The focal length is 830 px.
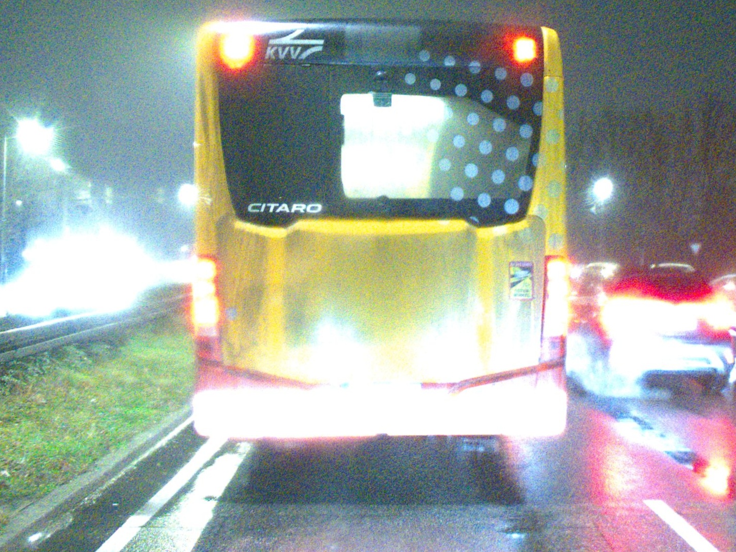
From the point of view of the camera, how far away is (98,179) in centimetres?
6762

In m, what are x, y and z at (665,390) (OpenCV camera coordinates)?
(3.61, 1.32, 9.88)

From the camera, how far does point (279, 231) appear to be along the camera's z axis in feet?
17.6

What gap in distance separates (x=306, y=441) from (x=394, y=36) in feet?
8.43

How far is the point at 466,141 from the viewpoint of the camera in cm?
540

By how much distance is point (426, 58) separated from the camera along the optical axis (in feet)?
17.6

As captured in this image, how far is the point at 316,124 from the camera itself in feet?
17.6

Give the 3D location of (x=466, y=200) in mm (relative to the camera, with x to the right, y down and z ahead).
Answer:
(649, -471, 5409)

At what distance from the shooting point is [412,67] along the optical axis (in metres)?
5.38

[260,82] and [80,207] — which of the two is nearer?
[260,82]

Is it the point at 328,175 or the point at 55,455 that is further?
the point at 55,455

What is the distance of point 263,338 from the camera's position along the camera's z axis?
17.7 ft

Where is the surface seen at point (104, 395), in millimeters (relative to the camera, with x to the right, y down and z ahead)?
(-2719, 1173, 8716)

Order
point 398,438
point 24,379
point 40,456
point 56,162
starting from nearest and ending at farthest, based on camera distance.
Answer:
1. point 398,438
2. point 40,456
3. point 24,379
4. point 56,162

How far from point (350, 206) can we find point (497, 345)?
1291 millimetres

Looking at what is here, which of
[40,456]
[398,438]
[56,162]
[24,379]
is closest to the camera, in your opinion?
[398,438]

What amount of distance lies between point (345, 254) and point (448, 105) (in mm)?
1140

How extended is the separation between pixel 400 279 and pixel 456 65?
138cm

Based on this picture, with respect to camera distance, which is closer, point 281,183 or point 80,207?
point 281,183

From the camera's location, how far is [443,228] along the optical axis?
17.6ft

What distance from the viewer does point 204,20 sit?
541cm

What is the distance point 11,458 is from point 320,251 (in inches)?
104

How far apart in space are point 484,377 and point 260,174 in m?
1.93
